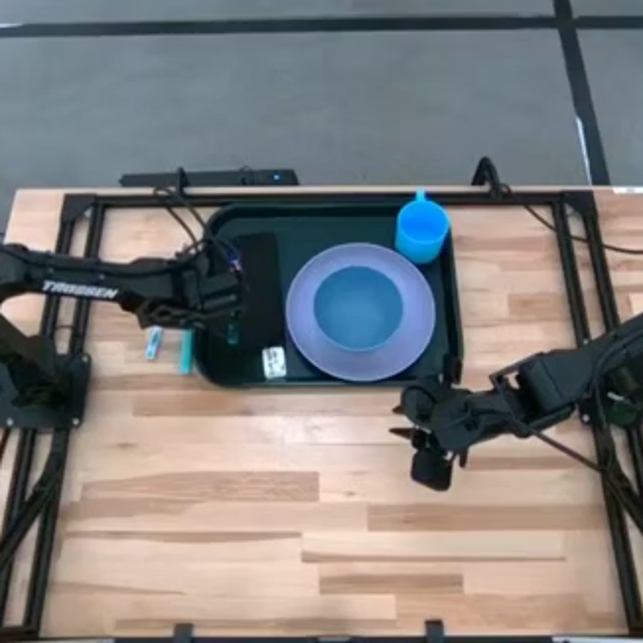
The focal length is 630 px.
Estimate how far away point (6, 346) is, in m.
0.815
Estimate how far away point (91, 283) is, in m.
0.746
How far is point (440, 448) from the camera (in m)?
0.830
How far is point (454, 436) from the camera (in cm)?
71.8
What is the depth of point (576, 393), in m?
0.703
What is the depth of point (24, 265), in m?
0.696
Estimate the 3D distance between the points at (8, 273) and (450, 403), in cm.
51.2
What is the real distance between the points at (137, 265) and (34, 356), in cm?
23.0
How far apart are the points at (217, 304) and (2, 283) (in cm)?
28.3
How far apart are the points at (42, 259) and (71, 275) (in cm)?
3.6
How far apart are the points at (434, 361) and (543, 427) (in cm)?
18.5
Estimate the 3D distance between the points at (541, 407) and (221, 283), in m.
0.441
